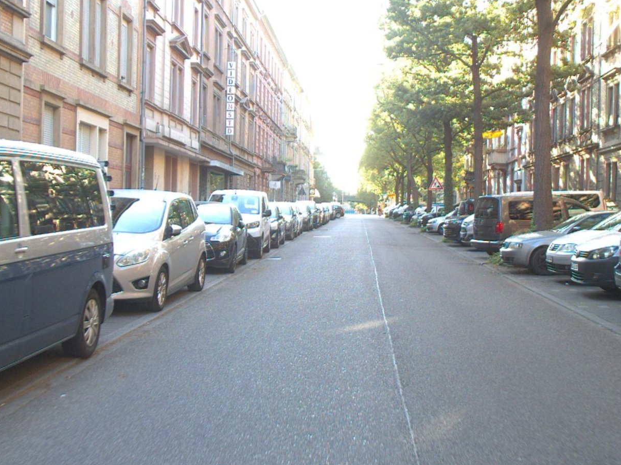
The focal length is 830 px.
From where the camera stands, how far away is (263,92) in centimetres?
6895

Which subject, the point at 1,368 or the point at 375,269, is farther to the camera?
the point at 375,269

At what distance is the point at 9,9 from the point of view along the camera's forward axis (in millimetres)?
18232

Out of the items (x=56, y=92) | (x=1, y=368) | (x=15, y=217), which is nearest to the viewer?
(x=1, y=368)

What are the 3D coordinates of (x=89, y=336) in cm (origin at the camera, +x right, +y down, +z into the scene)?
(-214, 96, 806)

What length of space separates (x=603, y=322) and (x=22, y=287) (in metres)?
8.22

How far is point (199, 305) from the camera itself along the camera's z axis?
12.4 meters

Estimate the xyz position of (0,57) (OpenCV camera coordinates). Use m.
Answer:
(-6.80, -3.66, 17.97)

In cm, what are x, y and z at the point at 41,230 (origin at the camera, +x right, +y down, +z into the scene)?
(-221, -1, 680)

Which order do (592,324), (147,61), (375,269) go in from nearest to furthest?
1. (592,324)
2. (375,269)
3. (147,61)

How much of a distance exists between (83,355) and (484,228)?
60.7 feet

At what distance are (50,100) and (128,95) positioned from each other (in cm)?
745

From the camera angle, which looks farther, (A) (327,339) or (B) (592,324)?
(B) (592,324)

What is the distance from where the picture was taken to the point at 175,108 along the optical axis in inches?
1404

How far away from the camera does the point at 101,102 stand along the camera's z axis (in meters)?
25.5

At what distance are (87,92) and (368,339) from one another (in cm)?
1721

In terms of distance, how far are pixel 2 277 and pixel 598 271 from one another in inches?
426

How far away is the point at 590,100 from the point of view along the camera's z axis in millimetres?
43534

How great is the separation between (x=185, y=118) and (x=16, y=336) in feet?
105

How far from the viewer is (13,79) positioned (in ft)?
61.3

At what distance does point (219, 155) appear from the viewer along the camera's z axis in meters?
47.1

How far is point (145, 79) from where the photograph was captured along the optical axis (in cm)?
3037

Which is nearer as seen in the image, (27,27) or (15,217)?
(15,217)
